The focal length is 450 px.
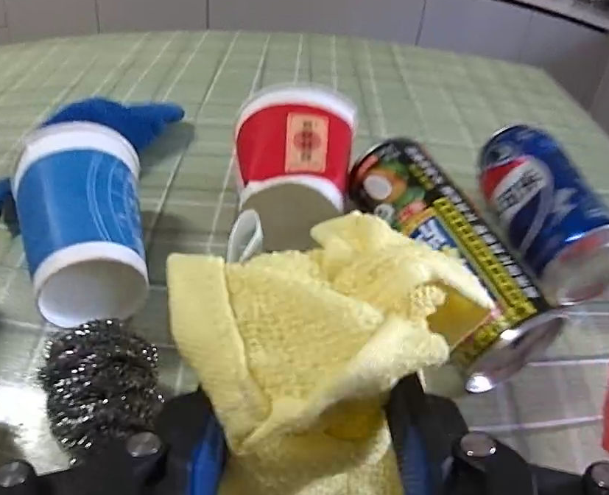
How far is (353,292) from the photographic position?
0.385 feet

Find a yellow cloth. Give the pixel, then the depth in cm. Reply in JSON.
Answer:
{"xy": [306, 333], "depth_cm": 10.5}

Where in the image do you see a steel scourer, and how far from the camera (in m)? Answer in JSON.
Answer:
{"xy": [104, 381], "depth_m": 0.140}

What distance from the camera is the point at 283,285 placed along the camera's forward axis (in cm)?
11.3

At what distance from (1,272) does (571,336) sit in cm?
32.2

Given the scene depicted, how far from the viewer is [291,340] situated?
10.4 centimetres

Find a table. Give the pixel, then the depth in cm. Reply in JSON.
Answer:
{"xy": [393, 68], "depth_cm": 43.8}

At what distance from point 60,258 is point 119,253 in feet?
0.083

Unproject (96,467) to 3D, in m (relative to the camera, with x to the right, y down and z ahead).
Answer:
(-0.038, 0.040, 0.068)

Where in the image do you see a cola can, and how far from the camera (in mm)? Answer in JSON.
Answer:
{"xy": [551, 204], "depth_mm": 214}

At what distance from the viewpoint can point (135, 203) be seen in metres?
0.208

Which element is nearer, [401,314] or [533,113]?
[401,314]

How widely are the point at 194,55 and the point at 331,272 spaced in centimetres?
38.5

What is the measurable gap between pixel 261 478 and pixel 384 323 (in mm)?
47

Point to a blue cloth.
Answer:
(115,119)

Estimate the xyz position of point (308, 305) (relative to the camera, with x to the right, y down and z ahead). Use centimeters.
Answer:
(0.1, 1.4, 10.9)

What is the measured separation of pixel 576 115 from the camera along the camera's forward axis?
0.429 meters

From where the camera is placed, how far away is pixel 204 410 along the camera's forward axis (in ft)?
0.300

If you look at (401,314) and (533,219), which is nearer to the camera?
(401,314)

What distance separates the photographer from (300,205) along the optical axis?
0.215 metres

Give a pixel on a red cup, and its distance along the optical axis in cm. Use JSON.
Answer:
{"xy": [295, 149], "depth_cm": 22.3}

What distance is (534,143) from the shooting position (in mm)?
242

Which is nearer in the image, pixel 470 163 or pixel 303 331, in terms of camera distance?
pixel 303 331
